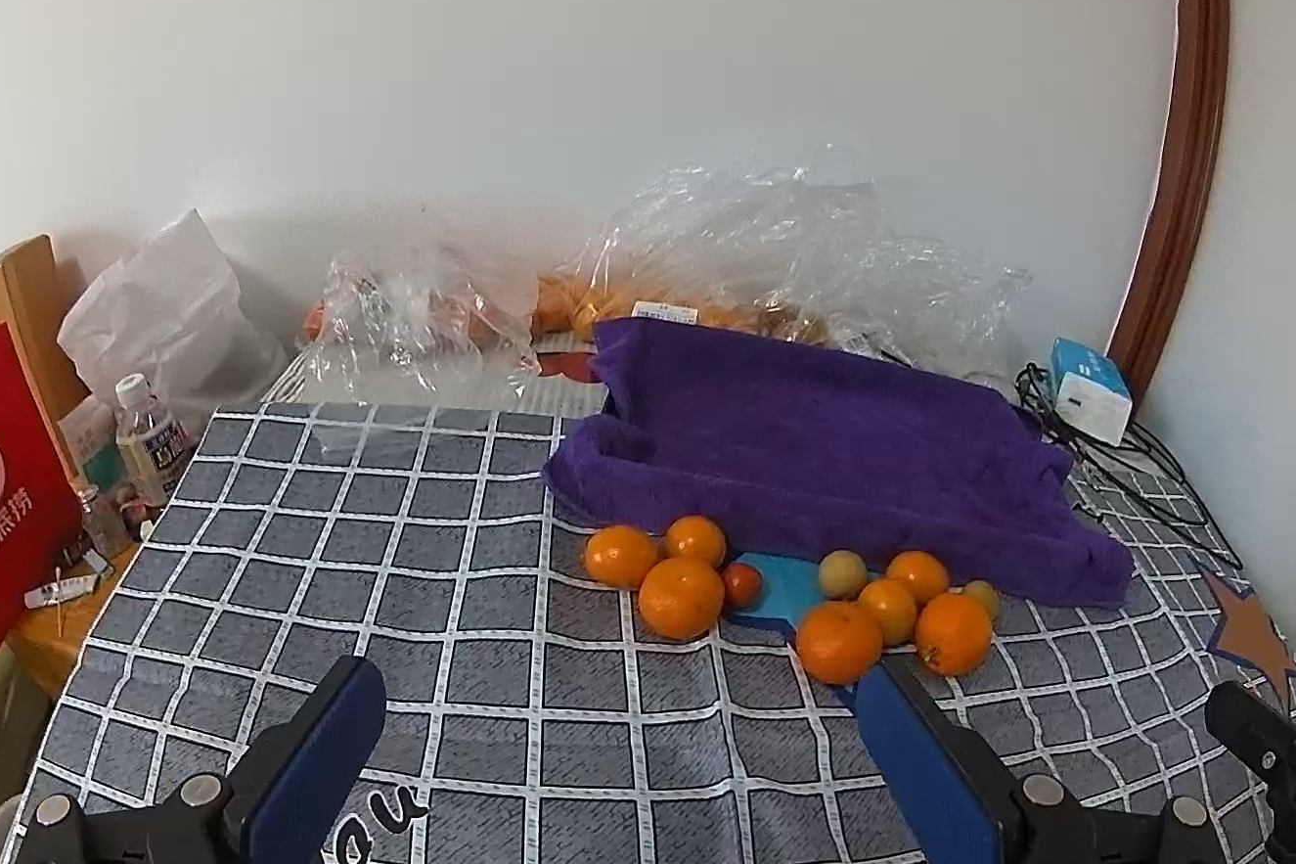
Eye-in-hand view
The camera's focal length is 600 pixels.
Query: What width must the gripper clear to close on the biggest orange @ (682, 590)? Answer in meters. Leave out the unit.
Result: 0.038
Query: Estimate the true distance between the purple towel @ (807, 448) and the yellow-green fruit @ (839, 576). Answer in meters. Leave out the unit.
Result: 0.135
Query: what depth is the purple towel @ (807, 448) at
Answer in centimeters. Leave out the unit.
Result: 40.9
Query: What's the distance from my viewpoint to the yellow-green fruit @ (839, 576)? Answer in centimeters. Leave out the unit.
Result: 29.8
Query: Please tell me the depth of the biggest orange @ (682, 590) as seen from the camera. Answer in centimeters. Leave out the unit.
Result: 27.3
